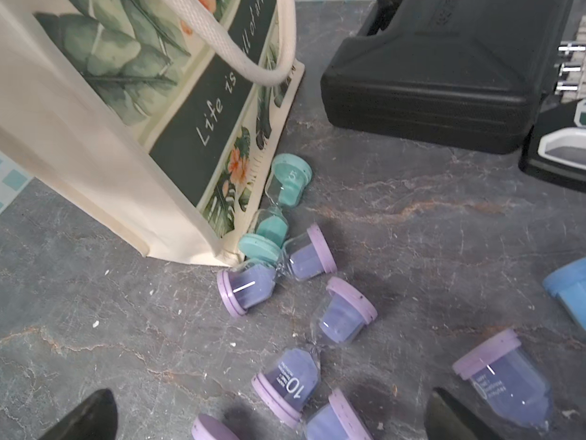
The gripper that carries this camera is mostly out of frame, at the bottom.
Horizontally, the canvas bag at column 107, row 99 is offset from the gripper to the left.
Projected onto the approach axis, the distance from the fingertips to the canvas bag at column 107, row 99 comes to 139 mm.
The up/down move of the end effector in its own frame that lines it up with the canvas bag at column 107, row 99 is 70 mm up.
